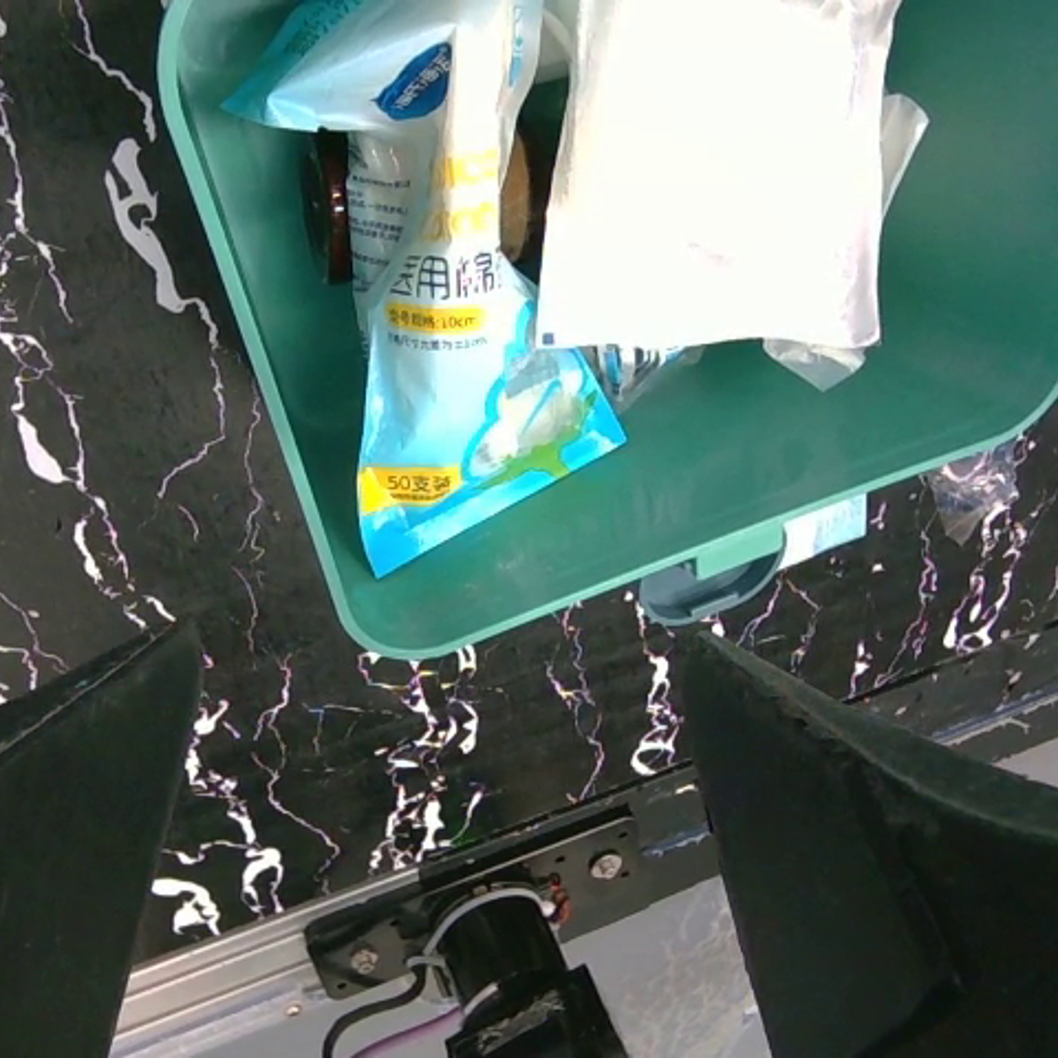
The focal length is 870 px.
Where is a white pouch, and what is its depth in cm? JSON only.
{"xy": [715, 210], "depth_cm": 21.4}
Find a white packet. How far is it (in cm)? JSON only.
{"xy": [823, 364], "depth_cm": 25.1}
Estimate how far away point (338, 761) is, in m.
0.408
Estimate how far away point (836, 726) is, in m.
0.098
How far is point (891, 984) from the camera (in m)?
0.079
